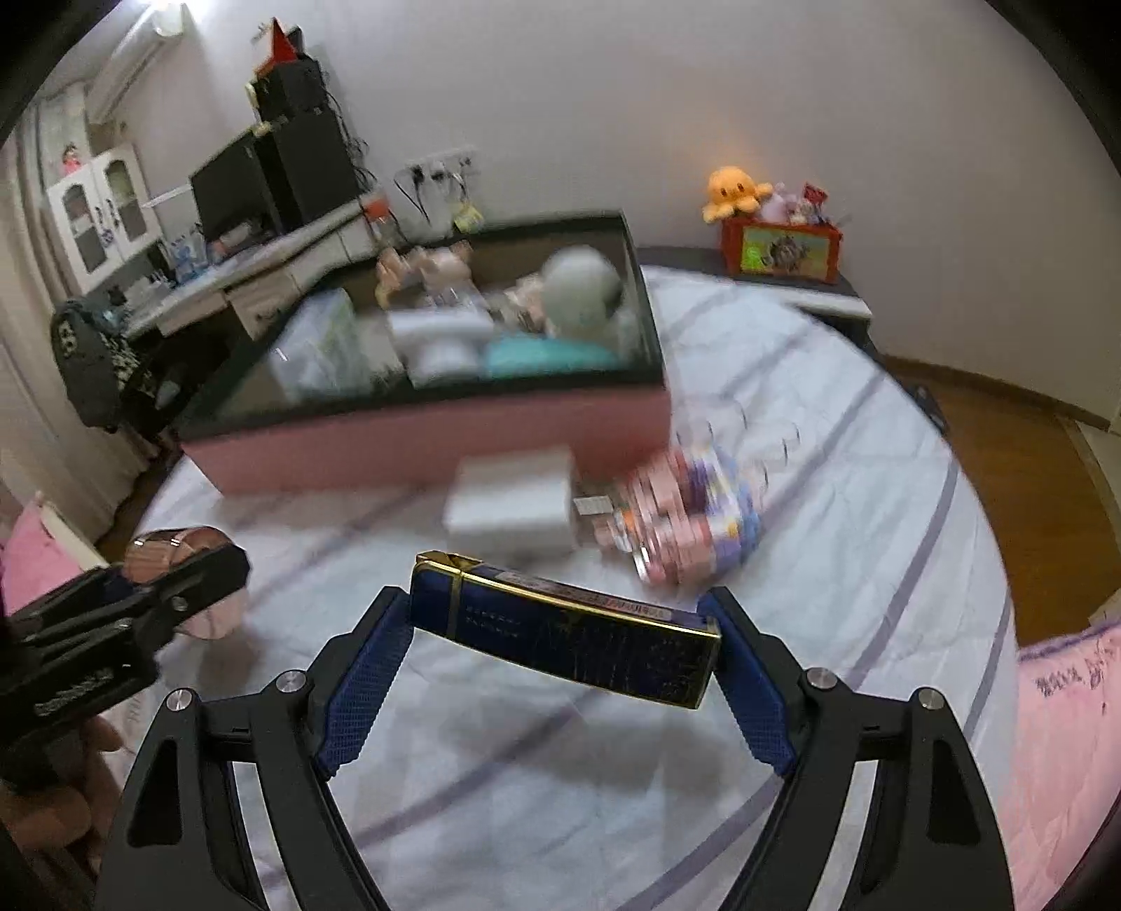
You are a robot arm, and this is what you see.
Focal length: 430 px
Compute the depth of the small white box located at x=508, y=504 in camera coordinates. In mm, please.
Around 165 mm

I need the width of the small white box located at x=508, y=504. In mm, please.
Around 51 mm

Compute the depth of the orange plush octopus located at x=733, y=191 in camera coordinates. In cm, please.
Around 86.1 cm

